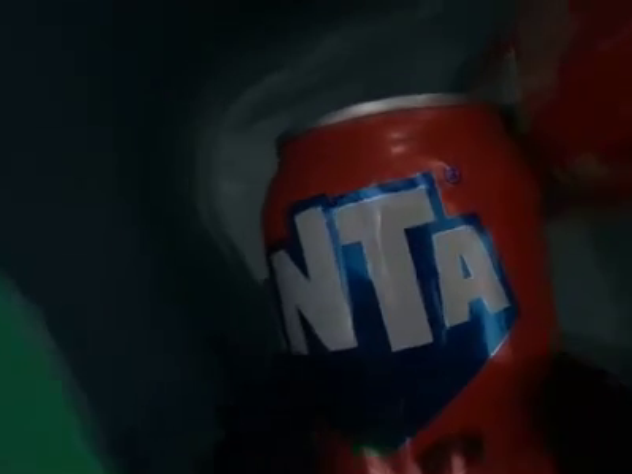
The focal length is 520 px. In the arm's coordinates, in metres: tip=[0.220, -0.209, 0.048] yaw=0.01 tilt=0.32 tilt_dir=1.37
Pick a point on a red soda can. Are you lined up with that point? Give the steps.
Red soda can: pixel (403, 216)
Going straight down, the gripper lands at: (421, 375)
Error right in the picture ≈ -0.007 m
Error up in the picture ≈ 0.031 m
Picture right, in the arm's axes = (cos(yaw), sin(yaw)) = (cos(0.01), sin(0.01)) = (1.000, 0.010)
Picture up, in the arm's axes = (-sin(yaw), cos(yaw)) = (-0.010, 1.000)
Move = error right × picture right + error up × picture up = -0.007 × (1.000, 0.010) + 0.031 × (-0.010, 1.000) = (-0.007, 0.031) m
Target = tip + move = (0.220, -0.209) + (-0.007, 0.031) = (0.213, -0.178) m
Distance to move = √((-0.007)² + 0.031²) = 0.032 m
Lined up (within 0.02 m)? 0.032 ≥ 0.02, so no
